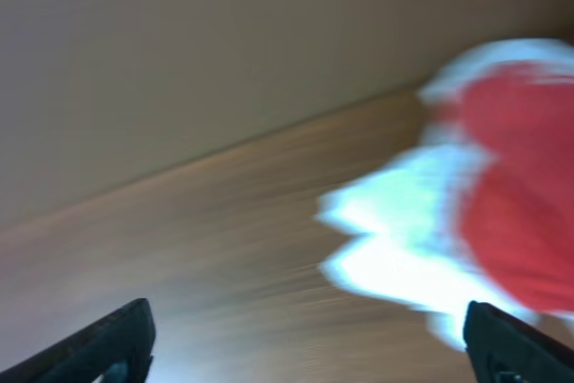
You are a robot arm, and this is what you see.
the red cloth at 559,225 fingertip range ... 0.295 meters
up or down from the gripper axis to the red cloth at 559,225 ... down
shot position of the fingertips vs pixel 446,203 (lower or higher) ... lower
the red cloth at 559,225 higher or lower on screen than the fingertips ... higher
